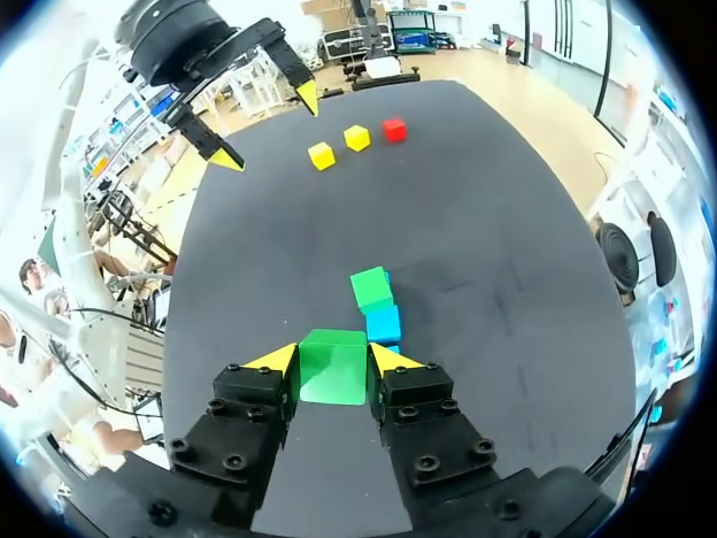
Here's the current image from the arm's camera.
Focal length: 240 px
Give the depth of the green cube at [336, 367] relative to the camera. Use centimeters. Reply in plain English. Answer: The depth of the green cube at [336, 367] is 10 cm.
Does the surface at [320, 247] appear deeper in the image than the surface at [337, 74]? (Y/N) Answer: N
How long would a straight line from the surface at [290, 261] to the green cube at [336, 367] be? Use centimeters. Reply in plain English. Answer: The real-world distance between the surface at [290, 261] and the green cube at [336, 367] is approximately 22 cm.
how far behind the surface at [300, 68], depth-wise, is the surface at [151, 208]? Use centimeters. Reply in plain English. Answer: The extra depth of the surface at [151, 208] over the surface at [300, 68] is 158 cm.
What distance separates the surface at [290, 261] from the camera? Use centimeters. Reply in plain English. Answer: The surface at [290, 261] lies at roughly 30 cm from the camera.
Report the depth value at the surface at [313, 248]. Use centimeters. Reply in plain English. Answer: From where the picture was taken, the surface at [313, 248] is about 30 cm away.
